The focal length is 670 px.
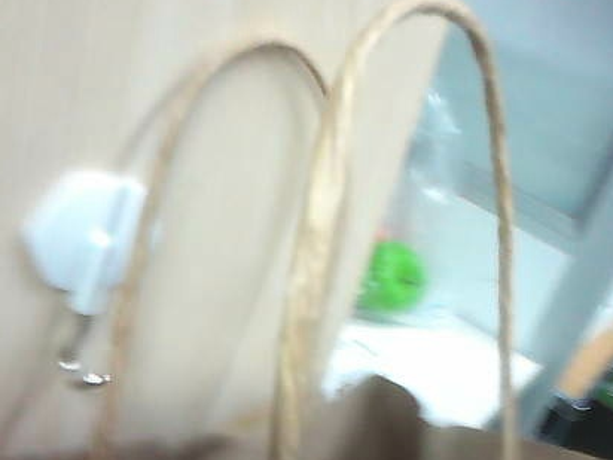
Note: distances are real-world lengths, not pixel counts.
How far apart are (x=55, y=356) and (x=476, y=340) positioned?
608mm

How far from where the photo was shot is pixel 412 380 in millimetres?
619

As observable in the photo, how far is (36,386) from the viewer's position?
17.8cm

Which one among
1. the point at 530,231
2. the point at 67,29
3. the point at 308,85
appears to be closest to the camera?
the point at 67,29

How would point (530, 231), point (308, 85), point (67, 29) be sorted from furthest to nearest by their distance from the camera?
point (530, 231) → point (308, 85) → point (67, 29)

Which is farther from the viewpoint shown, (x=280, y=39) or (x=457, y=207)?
(x=457, y=207)

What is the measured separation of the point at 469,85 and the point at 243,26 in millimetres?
590

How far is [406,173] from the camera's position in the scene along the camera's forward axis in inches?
27.30

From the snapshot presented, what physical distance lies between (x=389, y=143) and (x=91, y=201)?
0.106m

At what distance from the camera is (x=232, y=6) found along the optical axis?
0.162 m

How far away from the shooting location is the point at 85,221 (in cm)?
15.7

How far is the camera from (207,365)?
220 millimetres

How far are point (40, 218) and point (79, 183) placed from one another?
1.1 cm

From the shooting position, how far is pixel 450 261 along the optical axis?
2.477 ft

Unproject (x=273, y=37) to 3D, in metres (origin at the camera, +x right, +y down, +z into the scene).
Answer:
(-0.008, -0.047, 0.171)

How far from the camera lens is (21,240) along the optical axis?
0.154 m

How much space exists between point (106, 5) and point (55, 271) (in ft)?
0.197

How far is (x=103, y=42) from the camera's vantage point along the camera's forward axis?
14.5 cm

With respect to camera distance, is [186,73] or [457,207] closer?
[186,73]

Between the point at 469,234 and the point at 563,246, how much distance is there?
10.0 cm

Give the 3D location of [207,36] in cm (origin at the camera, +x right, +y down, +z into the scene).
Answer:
(-2.2, -4.4, 16.0)

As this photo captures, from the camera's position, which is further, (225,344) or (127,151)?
(225,344)

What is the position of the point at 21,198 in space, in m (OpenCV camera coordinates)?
(-0.060, -0.006, 0.149)
